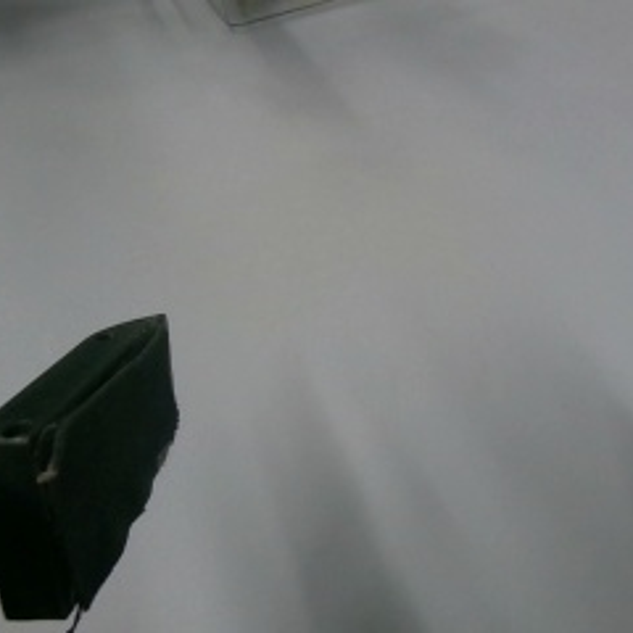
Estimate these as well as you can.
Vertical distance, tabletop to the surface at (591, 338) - 0.000 m
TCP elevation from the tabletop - 0.062 m
